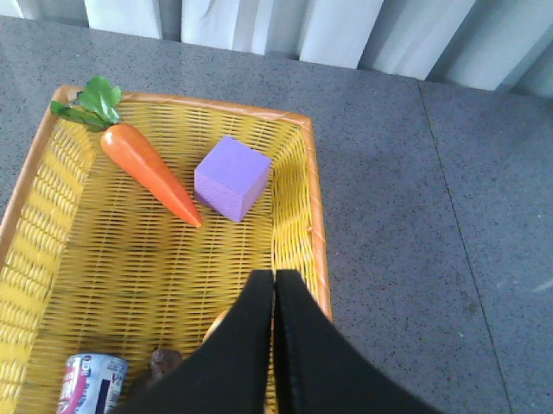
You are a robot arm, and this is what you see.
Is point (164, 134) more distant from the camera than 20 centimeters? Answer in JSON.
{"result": true}
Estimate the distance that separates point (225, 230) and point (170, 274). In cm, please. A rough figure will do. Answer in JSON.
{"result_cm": 8}
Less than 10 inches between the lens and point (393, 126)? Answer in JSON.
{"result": false}
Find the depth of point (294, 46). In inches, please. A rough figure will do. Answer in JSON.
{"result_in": 26}
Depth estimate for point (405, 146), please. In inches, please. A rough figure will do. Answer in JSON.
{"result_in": 24}
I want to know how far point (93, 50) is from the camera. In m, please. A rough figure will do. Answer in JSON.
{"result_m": 0.58}
